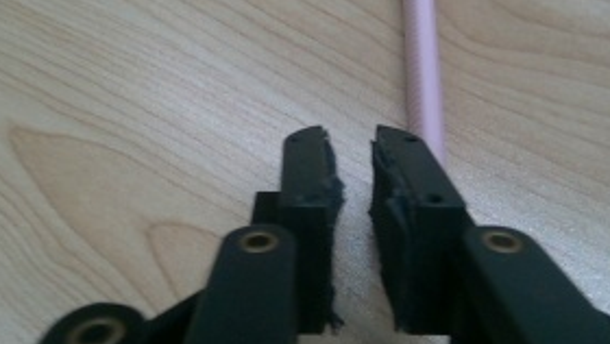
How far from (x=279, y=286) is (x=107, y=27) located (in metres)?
0.126

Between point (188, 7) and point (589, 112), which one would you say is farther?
point (188, 7)

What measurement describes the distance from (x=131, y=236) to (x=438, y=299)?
0.082 metres

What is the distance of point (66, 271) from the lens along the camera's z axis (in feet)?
0.405

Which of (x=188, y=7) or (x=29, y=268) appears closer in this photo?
(x=29, y=268)

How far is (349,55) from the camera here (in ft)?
0.454

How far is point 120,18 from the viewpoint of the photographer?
0.504 feet

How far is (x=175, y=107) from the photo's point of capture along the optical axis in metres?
0.138

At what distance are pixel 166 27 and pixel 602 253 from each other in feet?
0.450

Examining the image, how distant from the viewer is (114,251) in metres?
0.124

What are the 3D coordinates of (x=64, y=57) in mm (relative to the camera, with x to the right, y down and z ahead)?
(-78, -37, 150)

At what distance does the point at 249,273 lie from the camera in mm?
64

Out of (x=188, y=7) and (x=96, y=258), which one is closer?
(x=96, y=258)

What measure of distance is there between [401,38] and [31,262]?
11.9cm

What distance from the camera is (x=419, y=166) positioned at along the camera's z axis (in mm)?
84

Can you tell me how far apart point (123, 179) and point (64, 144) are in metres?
0.023

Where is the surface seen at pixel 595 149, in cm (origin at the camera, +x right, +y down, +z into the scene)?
(7.4, -0.6, 11.9)

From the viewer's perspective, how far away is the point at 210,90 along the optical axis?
13.9 centimetres

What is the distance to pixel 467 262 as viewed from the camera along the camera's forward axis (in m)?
0.069

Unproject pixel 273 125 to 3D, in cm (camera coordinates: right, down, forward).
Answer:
(-0.9, -1.3, 13.3)
